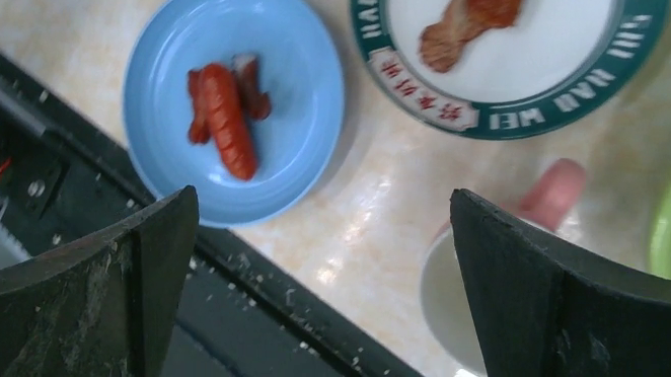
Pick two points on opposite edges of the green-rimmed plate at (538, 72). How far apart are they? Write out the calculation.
True size ≈ 19.6 cm
Edges: (351, 15), (666, 15)
Apparent size = 666 - 351 = 315 px
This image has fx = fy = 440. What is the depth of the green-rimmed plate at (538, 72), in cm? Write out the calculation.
Distance = focal length * true size / apparent size = 440 * 19.6 / 315 = 27.4 cm
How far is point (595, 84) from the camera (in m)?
0.27
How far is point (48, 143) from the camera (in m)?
0.43
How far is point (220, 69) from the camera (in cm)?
32.7
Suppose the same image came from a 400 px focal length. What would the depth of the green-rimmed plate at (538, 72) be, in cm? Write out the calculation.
Distance = focal length * true size / apparent size = 400 * 19.6 / 315 = 24.9 cm
